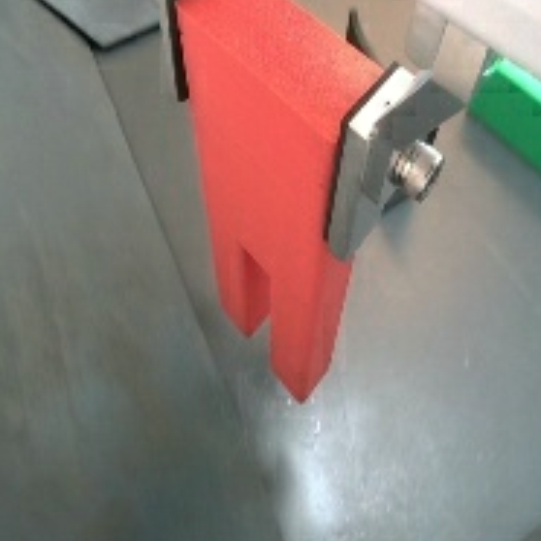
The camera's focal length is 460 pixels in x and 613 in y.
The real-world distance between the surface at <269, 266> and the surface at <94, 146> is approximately 0.281 m.
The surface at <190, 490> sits 0.267 m from the camera.
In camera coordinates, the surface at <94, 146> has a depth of 0.392 m.
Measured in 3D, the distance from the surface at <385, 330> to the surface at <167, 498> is 0.197 m.
